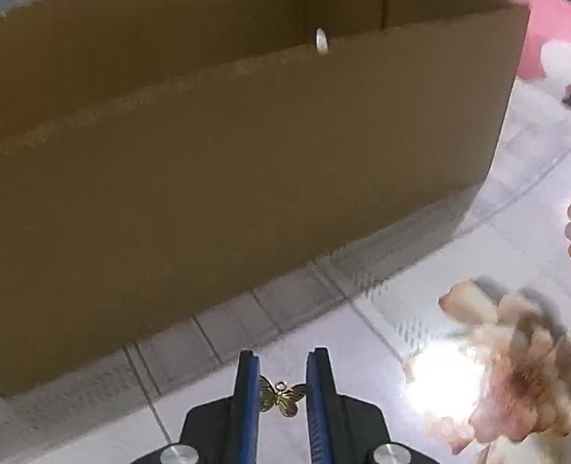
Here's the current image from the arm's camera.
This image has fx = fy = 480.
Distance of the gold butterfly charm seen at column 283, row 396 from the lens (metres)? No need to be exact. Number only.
0.12

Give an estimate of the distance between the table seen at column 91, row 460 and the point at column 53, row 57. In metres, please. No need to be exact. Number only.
0.26

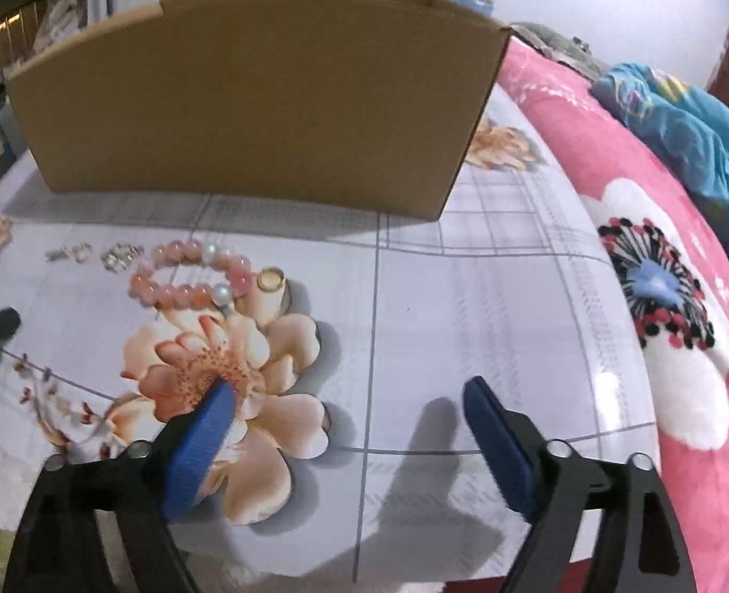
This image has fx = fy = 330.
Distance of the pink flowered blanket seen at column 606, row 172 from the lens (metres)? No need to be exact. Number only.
0.22

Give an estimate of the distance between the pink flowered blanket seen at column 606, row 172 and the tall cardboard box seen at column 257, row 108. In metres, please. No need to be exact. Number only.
0.28

